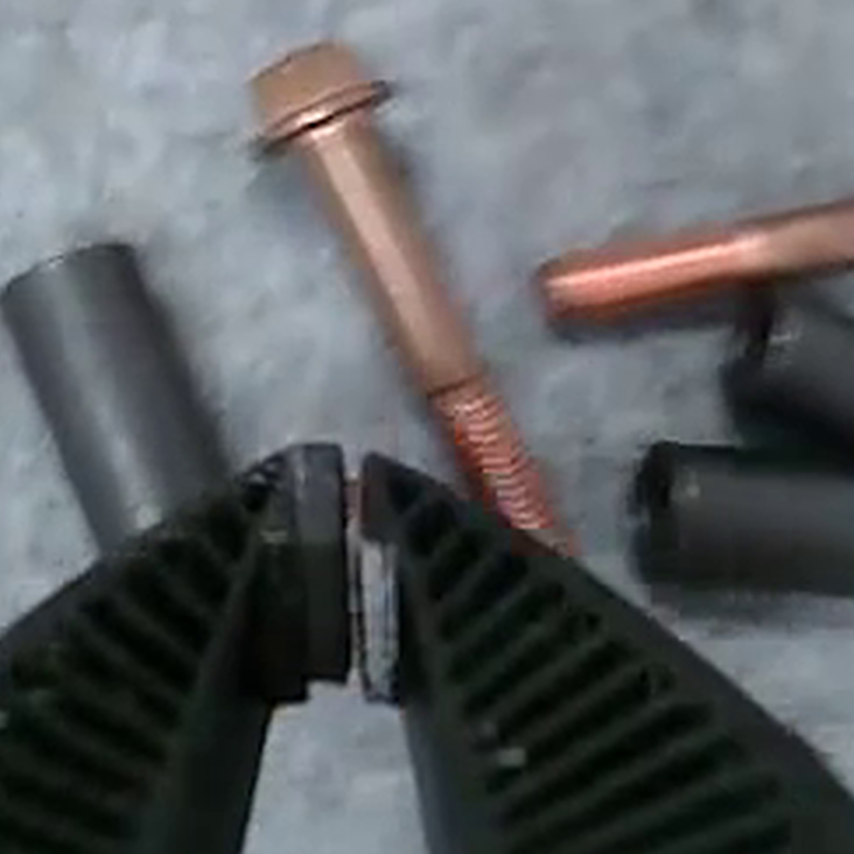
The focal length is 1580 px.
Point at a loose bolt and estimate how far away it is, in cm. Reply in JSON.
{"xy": [393, 253], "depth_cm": 18.5}
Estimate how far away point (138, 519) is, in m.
0.169
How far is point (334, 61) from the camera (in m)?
0.186
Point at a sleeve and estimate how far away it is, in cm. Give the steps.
Position in the image: (106, 386)
Endpoints: (44, 420), (189, 358)
Size in the image = √((189 − 44)² + (420 − 358)²) = 158 px
Real size ≈ 1.7 cm
Depth = focal length × real size ÷ size in the image = 1580 × 1.7 ÷ 158 = 17.0 cm
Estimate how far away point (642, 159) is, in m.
0.206
